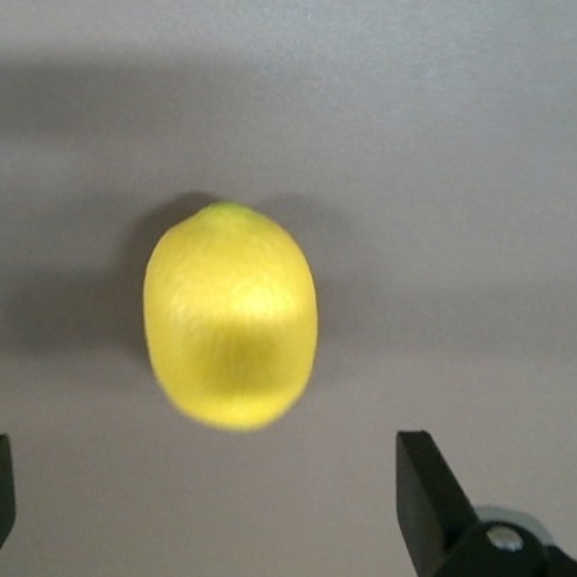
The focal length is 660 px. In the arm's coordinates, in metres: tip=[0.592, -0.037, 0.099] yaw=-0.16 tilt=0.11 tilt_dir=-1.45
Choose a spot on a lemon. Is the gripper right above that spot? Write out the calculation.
Lemon: pixel (230, 316)
Where the gripper would land: (208, 371)
Gap right in the image ≈ 0.007 m
Gap up in the image ≈ 0.017 m
Image right, in the arm's axes = (cos(yaw), sin(yaw)) = (cos(-0.16), sin(-0.16)) = (0.987, -0.159)
Image up, in the arm's axes = (-sin(yaw), cos(yaw)) = (0.159, 0.987)
Move = gap right * image right + gap up * image up = 0.007 * (0.987, -0.159) + 0.017 * (0.159, 0.987) = (0.010, 0.016) m
Goal = tip + move = (0.592, -0.037) + (0.010, 0.016) = (0.602, -0.021) m
Distance to move = sqrt(0.010^2 + 0.016^2) = 0.019 m
Lined up (within 0.02 m)? 0.019 < 0.02, so yes
